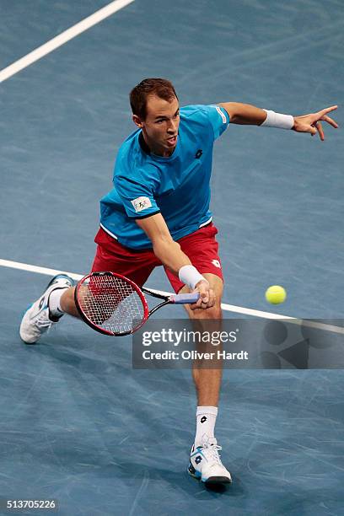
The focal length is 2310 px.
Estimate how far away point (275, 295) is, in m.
15.531
